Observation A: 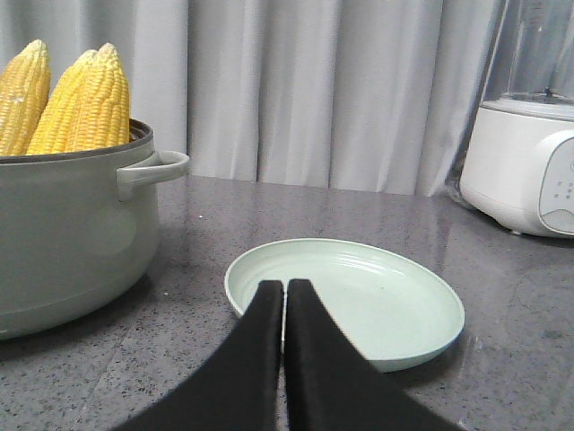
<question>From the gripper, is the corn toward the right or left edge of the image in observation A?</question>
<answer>left</answer>
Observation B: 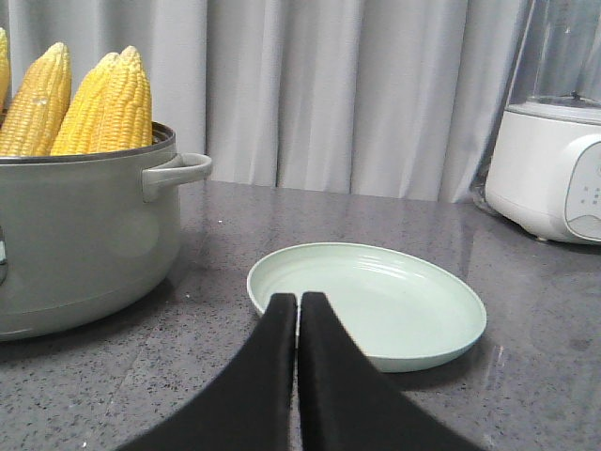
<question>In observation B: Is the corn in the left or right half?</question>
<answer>left</answer>
